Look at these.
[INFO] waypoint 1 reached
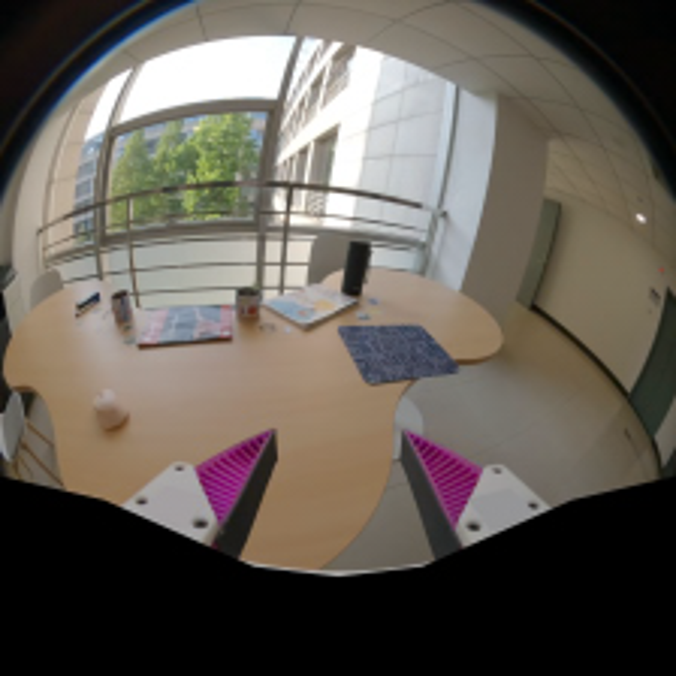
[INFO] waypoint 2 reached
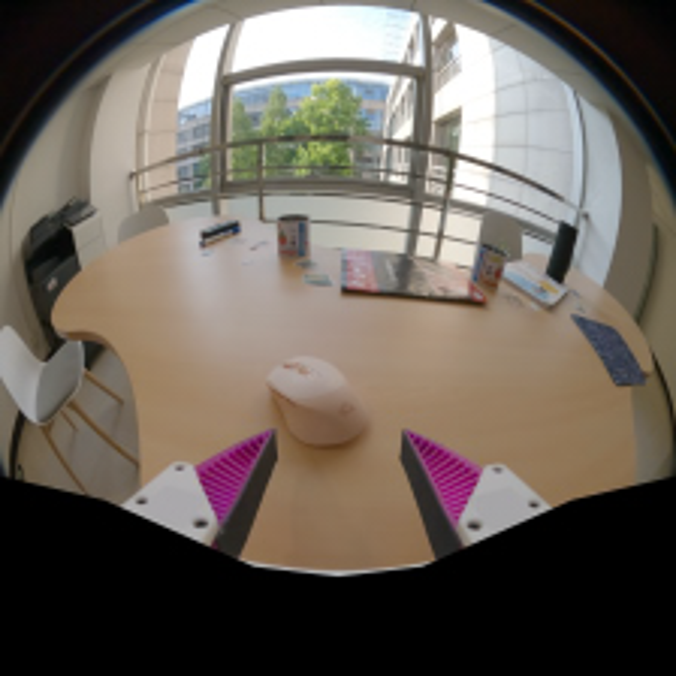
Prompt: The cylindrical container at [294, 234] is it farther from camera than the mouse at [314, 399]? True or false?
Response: True.

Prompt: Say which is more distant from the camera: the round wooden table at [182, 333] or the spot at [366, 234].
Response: spot at [366, 234]

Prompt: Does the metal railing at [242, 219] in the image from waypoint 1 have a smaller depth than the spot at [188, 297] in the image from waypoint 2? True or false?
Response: False.

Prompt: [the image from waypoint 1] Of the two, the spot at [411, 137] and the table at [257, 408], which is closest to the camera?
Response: table at [257, 408]

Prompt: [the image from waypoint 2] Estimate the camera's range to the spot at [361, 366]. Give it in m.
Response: 0.31

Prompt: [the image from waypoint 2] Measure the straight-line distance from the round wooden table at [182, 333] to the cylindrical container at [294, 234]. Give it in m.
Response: 0.31

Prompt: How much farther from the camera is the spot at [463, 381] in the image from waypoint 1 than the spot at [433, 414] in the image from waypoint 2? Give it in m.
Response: 1.67

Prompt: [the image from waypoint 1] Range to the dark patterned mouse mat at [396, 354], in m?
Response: 0.71

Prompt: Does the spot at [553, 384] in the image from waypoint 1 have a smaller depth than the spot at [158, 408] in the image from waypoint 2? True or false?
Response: False.

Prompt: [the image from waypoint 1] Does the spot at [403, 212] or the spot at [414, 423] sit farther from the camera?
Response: spot at [403, 212]

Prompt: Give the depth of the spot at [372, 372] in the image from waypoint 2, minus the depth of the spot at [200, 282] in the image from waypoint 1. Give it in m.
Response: -1.61

